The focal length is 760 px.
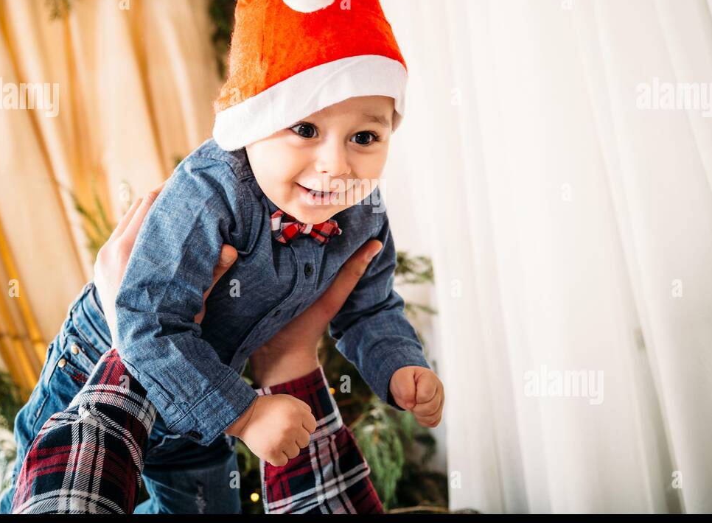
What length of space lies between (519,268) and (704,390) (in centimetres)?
34

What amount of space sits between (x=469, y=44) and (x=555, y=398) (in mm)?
593

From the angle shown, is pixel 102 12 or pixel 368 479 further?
pixel 102 12

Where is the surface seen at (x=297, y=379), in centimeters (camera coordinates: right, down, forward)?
(-7, 13, 86)

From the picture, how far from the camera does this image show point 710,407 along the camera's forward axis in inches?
39.9

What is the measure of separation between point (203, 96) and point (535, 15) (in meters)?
0.87

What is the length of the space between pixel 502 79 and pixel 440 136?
0.68 feet

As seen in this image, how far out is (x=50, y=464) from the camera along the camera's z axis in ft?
2.29

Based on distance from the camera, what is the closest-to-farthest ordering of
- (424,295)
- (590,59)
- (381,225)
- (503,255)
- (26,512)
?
(26,512)
(381,225)
(590,59)
(503,255)
(424,295)

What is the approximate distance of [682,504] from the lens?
109 centimetres

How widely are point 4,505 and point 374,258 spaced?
0.53 meters

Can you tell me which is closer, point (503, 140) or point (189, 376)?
point (189, 376)

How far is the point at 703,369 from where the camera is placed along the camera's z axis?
1.02 meters

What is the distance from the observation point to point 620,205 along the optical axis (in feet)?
3.52

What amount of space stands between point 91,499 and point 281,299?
10.4 inches

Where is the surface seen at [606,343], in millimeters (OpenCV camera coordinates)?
(360, 117, 1104)

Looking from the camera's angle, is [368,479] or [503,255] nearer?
[368,479]

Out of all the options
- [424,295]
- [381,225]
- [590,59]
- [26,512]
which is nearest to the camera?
[26,512]

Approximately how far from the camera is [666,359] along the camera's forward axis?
1.02m

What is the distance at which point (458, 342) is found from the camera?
4.56 feet

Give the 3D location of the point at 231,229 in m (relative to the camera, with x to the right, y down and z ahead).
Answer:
(-0.13, -0.03, 0.77)

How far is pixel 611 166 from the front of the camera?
3.51 ft

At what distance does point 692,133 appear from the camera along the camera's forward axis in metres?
1.01
